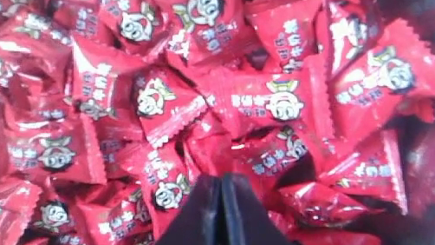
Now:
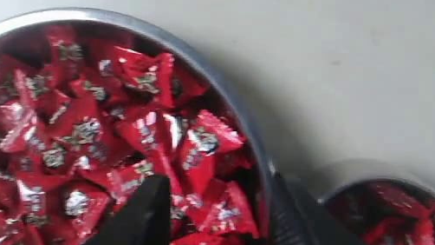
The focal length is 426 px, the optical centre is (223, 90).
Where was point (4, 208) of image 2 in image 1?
[46, 78]
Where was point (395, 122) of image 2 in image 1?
out of view
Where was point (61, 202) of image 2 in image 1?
[132, 92]
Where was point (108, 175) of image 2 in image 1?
[213, 73]
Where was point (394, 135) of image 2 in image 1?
out of view
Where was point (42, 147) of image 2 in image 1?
[125, 6]
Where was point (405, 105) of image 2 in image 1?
out of view
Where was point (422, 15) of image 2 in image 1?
out of view
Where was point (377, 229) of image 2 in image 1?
out of view
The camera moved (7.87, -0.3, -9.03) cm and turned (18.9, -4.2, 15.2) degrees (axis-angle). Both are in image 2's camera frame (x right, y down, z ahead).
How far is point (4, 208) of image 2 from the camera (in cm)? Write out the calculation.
In image 1: (46, 78)
Lens distortion: small
With the camera's turn undone = (46, 78) rotated by (-18.9, 4.2, -15.2) degrees = (94, 265)
Shift in x = 94 - 4 = 90 px
Pixels from centre = 94 - 223 = -129 px
Depth = (focal length * move right - pixels from centre * move ahead) / shift = (426 * 7.87 - (-129) * (-9.03)) / 90 = (3352.62 - 1164.87) / 90 = 2187.75 / 90 = 24.3 cm
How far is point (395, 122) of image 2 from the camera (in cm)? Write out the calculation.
In image 1: out of view, so can't triangulate
Depth by eye ≈ 24.0 cm
